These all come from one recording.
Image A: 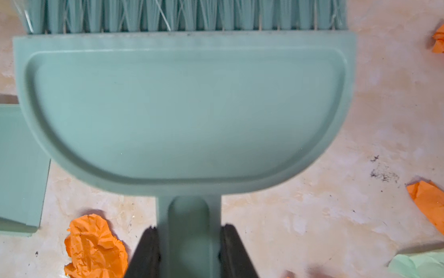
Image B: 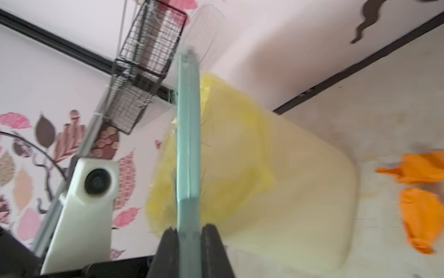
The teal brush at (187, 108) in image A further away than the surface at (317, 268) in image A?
no
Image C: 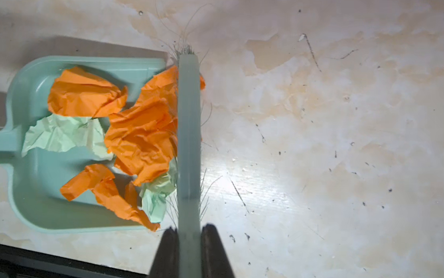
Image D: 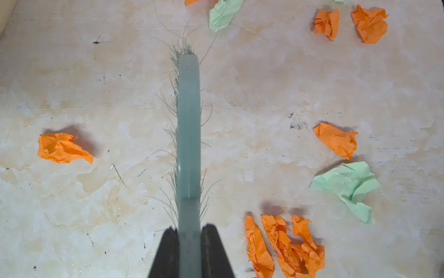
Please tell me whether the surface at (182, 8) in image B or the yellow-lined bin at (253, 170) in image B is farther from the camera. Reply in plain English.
The surface at (182, 8) in image B is deeper.
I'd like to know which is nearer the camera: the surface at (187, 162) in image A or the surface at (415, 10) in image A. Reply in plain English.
That's the surface at (187, 162) in image A.
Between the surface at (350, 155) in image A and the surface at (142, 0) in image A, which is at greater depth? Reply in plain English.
That's the surface at (350, 155) in image A.
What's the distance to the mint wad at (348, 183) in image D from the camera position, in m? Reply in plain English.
Close to 0.395 m.
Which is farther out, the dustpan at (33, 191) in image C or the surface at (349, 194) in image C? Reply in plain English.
the surface at (349, 194) in image C
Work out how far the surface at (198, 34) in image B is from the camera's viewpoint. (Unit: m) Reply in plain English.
Close to 0.603 m.
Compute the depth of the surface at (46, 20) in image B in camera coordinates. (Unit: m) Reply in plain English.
Estimated at 0.657 m.
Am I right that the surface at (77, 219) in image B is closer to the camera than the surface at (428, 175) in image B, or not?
yes
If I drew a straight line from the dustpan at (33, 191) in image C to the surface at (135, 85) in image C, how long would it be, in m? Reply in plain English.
They're about 0.129 m apart.
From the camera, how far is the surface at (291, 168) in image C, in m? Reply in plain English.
Approximately 0.265 m.
